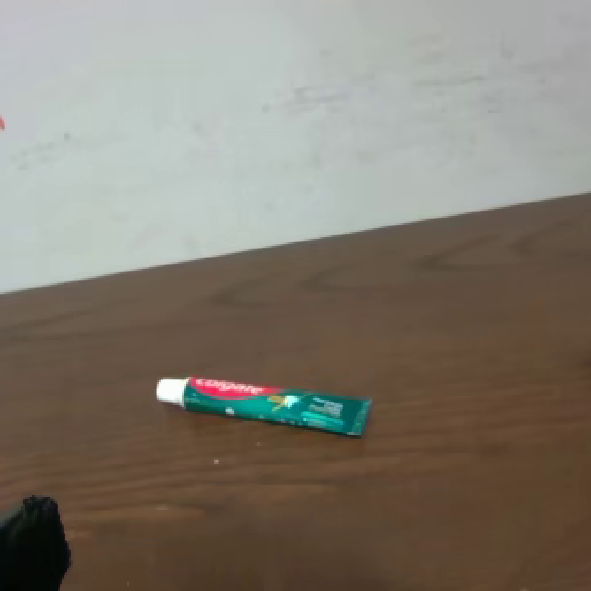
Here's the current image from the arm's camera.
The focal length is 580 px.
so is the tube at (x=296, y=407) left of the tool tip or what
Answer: yes
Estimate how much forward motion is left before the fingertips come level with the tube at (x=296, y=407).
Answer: 23.5 cm
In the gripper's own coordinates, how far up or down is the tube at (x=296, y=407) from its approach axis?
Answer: down: 14.0 cm
